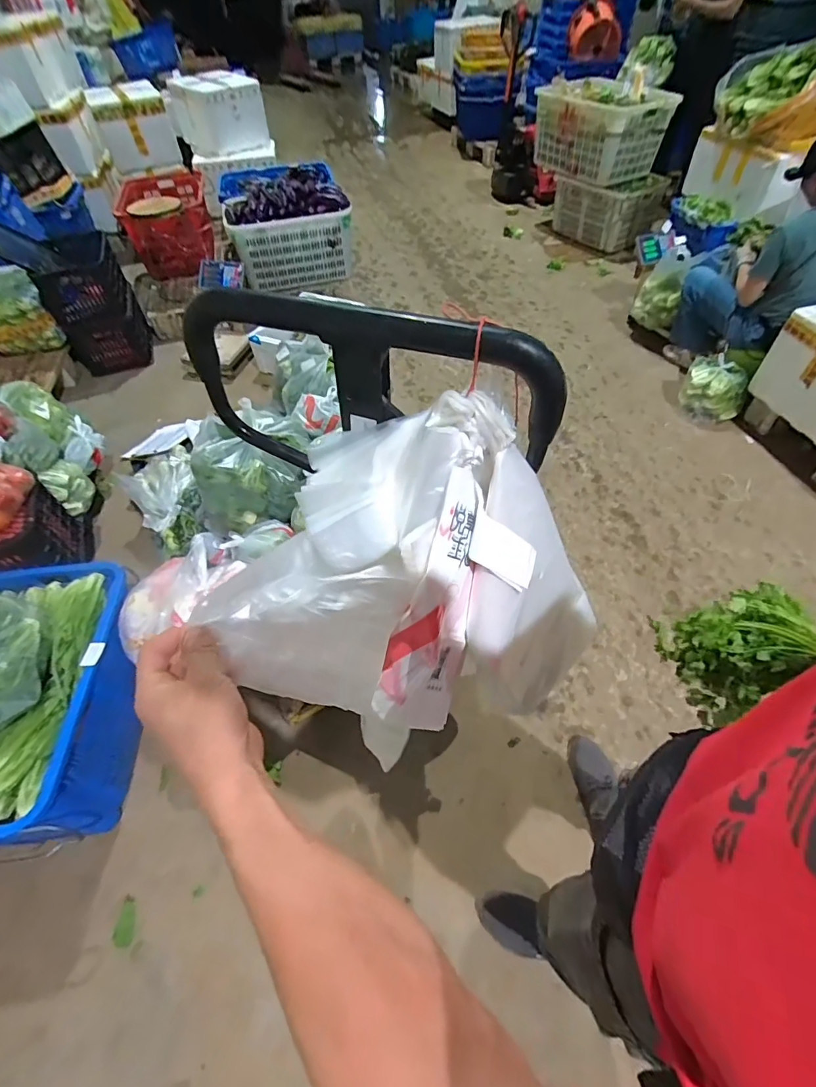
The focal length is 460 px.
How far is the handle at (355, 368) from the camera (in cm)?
50.0
